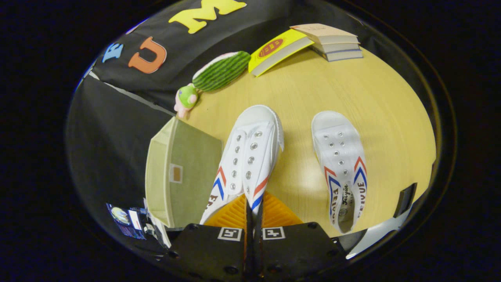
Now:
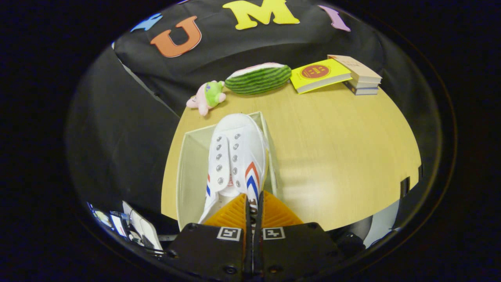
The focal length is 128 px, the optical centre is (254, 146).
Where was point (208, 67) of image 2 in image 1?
[186, 71]
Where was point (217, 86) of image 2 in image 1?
[188, 89]
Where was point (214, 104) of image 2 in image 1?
[190, 105]
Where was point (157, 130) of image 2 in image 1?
hidden
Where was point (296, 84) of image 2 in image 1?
[251, 67]
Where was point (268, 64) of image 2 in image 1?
[219, 57]
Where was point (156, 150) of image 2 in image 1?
hidden
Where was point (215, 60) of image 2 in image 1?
[188, 64]
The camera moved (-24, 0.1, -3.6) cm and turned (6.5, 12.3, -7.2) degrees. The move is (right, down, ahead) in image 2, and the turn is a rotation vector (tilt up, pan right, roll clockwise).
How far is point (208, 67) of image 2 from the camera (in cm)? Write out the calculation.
In image 1: (186, 71)
Lens distortion: too large to triangulate
Estimated depth: about 62.8 cm
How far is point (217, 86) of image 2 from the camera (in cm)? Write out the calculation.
In image 1: (188, 89)
Lens distortion: too large to triangulate
Estimated depth: about 55.1 cm
